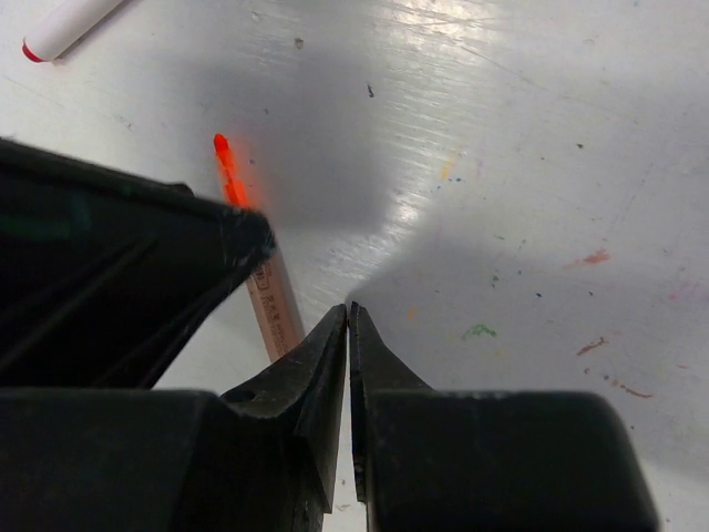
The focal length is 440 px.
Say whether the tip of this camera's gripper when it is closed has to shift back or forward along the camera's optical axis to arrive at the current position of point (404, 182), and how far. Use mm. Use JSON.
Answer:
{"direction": "back", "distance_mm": 20}

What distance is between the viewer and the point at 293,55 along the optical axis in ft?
0.423

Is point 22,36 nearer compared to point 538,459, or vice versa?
point 538,459

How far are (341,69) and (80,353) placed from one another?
0.098 metres

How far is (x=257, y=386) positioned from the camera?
80mm

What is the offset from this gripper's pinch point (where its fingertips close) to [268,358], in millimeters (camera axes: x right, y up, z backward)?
(-32, -19, -24)

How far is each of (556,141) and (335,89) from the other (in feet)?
0.209

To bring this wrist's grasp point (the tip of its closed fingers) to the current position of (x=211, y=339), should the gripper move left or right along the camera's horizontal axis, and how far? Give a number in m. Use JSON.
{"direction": "left", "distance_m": 0.058}

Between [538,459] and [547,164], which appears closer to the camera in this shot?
[538,459]

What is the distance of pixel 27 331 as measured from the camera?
7.4 centimetres

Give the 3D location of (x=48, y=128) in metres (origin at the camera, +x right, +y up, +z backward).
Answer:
(-0.127, 0.055, -0.174)

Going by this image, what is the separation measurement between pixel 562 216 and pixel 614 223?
13 mm

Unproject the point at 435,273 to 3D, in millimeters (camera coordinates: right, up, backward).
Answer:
(23, -3, -136)

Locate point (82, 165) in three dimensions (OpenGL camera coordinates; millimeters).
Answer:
(-50, 17, -77)

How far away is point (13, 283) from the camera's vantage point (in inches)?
2.84

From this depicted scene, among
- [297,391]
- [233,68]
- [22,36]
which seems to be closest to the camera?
[297,391]

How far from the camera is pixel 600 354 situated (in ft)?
0.413

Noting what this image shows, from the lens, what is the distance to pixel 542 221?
120 millimetres

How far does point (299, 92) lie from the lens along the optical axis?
13.2 centimetres

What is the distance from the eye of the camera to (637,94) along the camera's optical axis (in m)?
0.103

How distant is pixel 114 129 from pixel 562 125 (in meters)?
0.154

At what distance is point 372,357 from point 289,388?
0.023 metres

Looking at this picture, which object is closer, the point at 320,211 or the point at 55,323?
the point at 55,323

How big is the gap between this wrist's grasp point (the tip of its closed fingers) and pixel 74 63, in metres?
0.137

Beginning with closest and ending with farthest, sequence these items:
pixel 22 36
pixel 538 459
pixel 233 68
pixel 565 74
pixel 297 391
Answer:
pixel 538 459, pixel 297 391, pixel 565 74, pixel 233 68, pixel 22 36

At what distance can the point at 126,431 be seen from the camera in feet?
0.106

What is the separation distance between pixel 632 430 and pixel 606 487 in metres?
0.124
